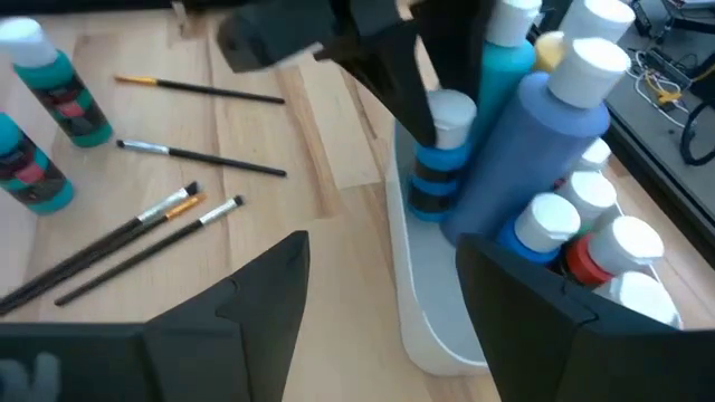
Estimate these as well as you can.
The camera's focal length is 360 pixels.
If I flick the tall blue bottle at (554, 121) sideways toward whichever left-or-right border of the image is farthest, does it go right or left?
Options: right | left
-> left
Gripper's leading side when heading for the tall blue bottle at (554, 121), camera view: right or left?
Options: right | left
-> right
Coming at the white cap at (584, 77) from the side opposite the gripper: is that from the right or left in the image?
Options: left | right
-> right
